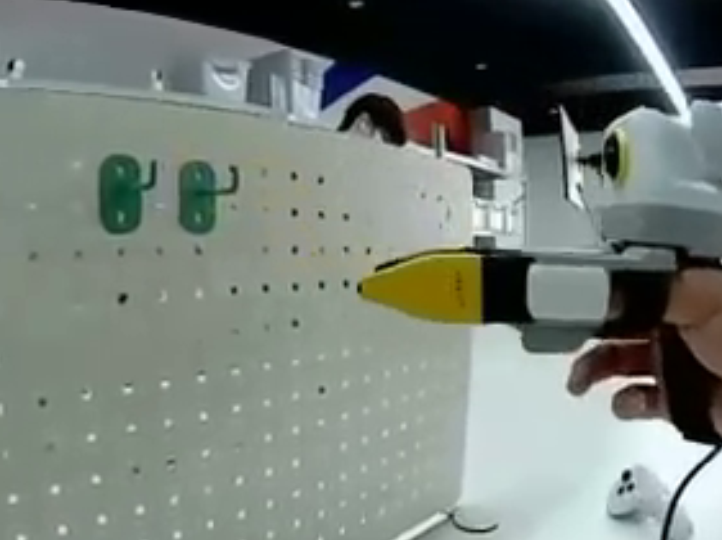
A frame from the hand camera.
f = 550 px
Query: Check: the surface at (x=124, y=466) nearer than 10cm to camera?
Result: No
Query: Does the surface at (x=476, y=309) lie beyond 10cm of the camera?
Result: Yes
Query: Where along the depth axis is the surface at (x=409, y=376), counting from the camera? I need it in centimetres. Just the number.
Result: 48.4
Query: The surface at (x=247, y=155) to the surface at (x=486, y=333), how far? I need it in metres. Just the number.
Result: 1.787
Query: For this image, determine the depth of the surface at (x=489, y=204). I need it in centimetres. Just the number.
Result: 436.0
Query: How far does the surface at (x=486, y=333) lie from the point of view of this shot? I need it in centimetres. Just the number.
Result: 201.9
